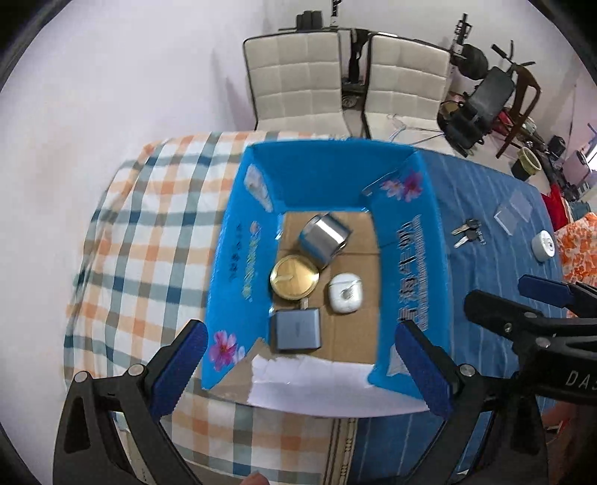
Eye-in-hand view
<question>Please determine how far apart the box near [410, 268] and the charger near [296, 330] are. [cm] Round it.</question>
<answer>about 17 centimetres</answer>
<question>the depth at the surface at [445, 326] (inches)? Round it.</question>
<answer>about 8 inches</answer>
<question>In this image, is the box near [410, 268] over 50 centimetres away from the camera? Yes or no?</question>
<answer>no</answer>
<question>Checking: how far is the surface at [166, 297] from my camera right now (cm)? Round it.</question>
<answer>about 35 centimetres</answer>
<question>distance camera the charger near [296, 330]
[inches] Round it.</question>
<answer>about 11 inches</answer>
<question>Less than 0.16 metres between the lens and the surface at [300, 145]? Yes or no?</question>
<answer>no</answer>
